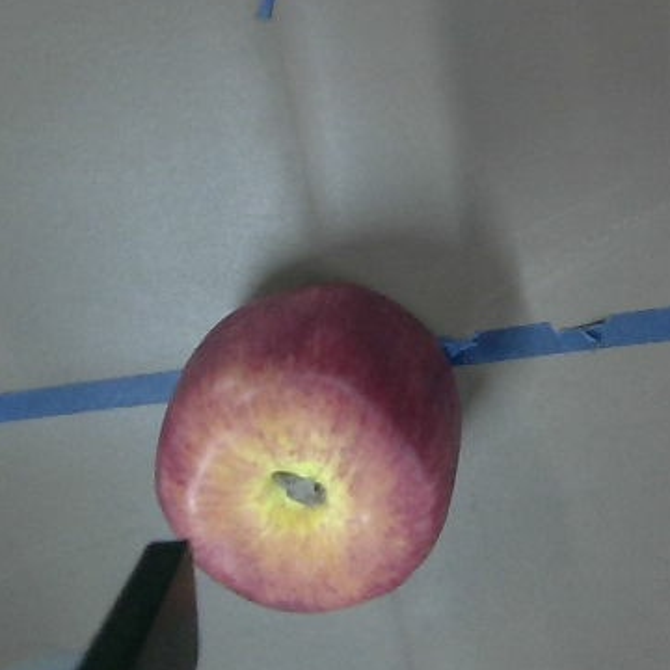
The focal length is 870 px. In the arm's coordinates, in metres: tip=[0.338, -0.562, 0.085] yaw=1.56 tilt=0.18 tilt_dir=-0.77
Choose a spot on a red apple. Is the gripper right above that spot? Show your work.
Red apple: at (309, 449)
Spot straight below the gripper: (464, 435)
Gap right in the image ≈ -0.033 m
Gap up in the image ≈ 0.006 m
Image right, in the arm's axes = (cos(yaw), sin(yaw)) = (cos(1.56), sin(1.56)) = (0.011, 1.000)
Image up, in the arm's axes = (-sin(yaw), cos(yaw)) = (-1.000, 0.011)
Move = gap right · image right + gap up · image up = -0.033 · (0.011, 1.000) + 0.006 · (-1.000, 0.011) = (-0.006, -0.033) m
New position = tip + move = (0.338, -0.562) + (-0.006, -0.033) = (0.332, -0.595) m
Length of the move = √((-0.006)² + (-0.033)²) = 0.034 m
Lined up (within 0.02 m)? 0.034 ≥ 0.02, so no
